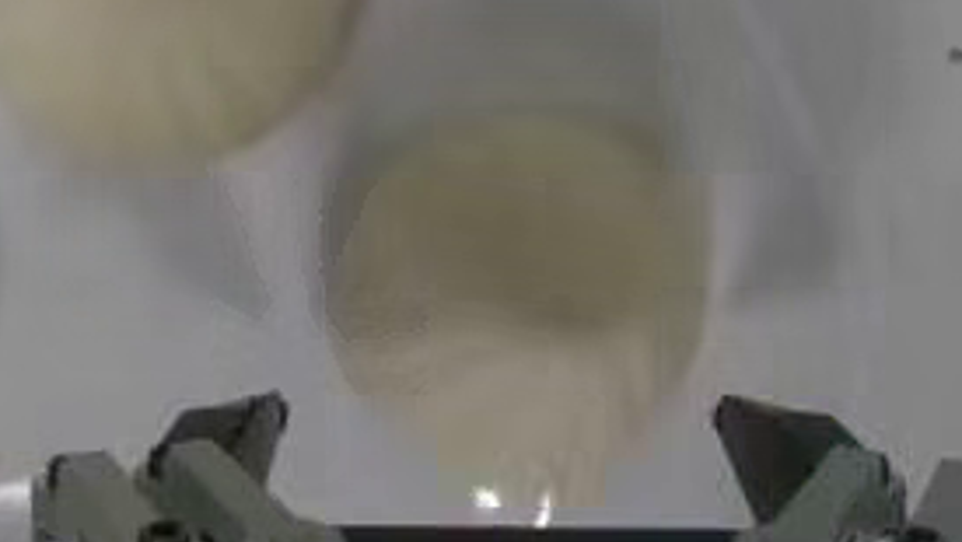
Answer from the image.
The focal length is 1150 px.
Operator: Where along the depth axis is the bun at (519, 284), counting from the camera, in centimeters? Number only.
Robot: 26.4
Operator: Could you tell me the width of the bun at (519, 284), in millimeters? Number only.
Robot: 86
